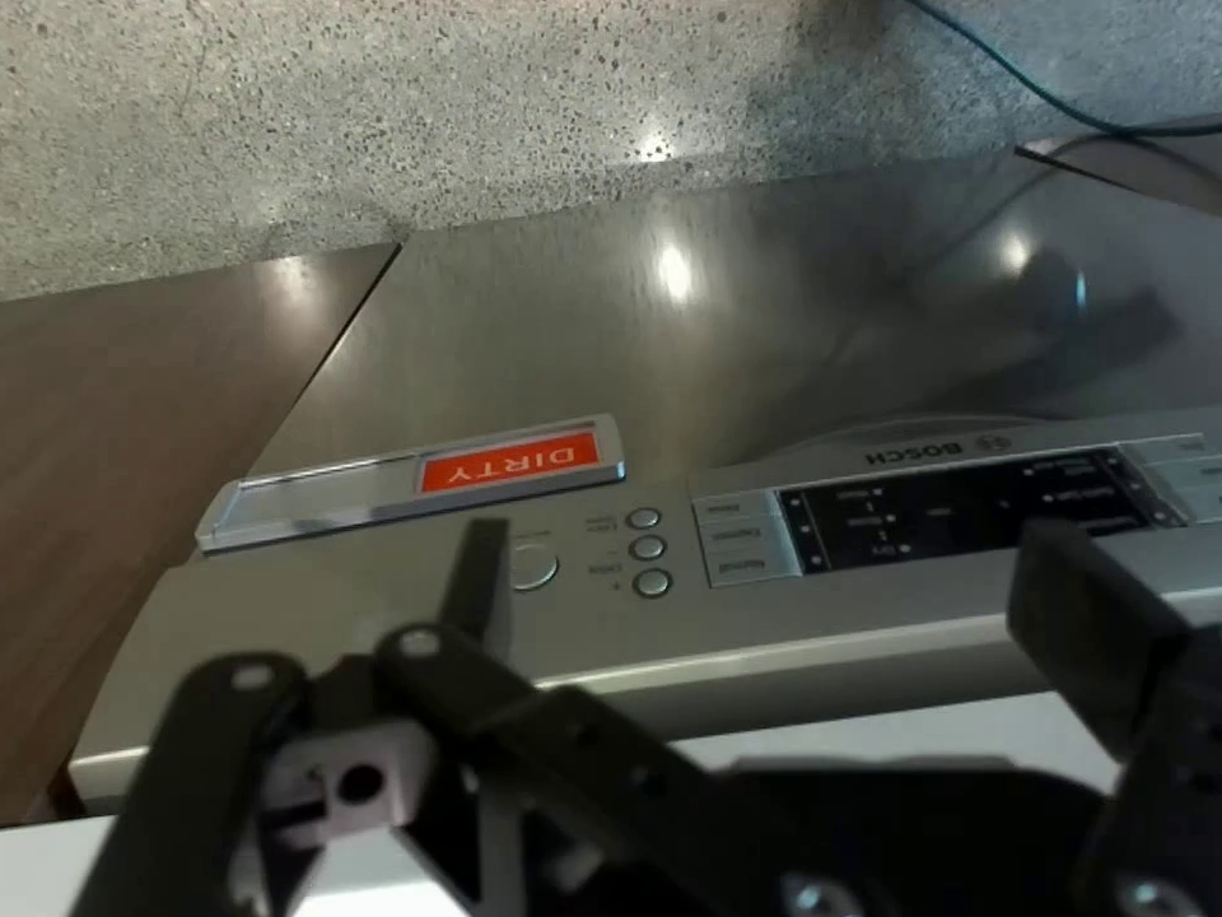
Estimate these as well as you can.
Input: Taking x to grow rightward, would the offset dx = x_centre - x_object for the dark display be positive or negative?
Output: negative
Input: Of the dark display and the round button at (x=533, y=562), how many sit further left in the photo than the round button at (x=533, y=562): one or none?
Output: none
